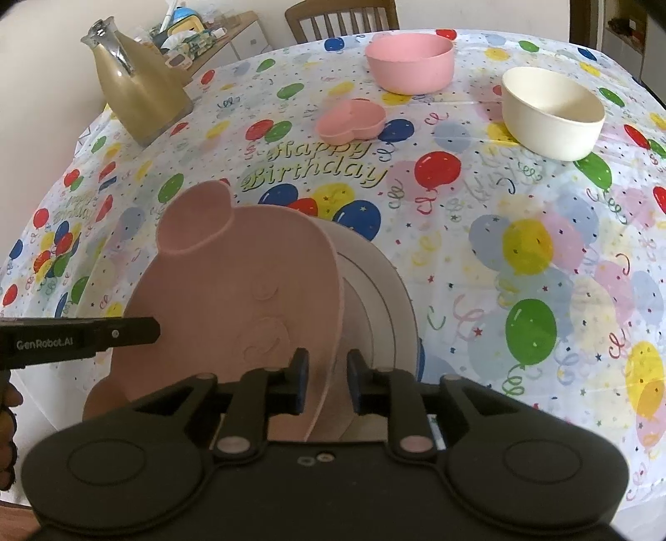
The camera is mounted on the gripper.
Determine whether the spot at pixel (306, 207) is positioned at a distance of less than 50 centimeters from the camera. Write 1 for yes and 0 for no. 1
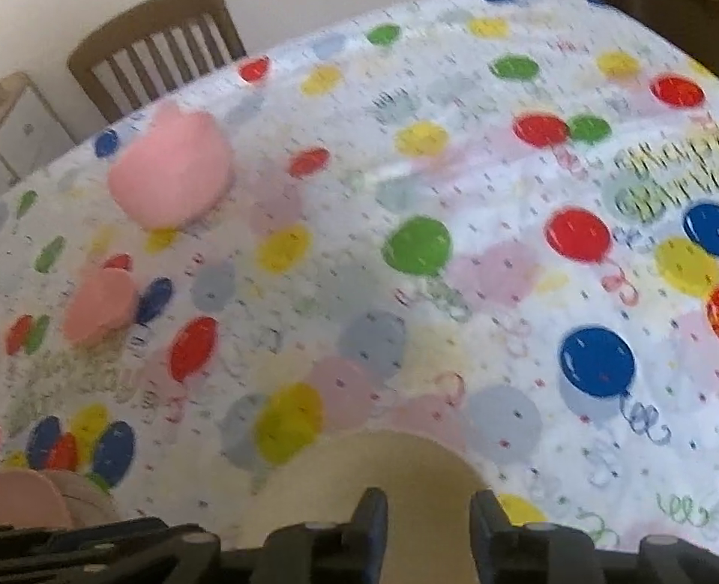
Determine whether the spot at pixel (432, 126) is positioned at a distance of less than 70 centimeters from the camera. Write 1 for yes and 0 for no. 1
